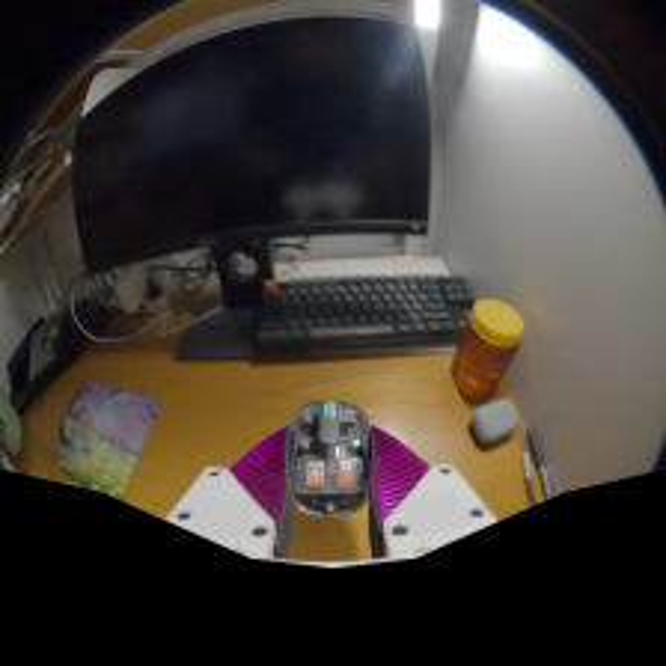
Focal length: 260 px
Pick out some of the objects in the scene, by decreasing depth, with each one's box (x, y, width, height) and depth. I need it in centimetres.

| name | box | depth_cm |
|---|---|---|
| black keyboard | [256, 277, 217, 77] | 38.3 |
| orange bottle with yellow cap | [452, 300, 71, 101] | 26.2 |
| pen | [526, 428, 27, 72] | 23.5 |

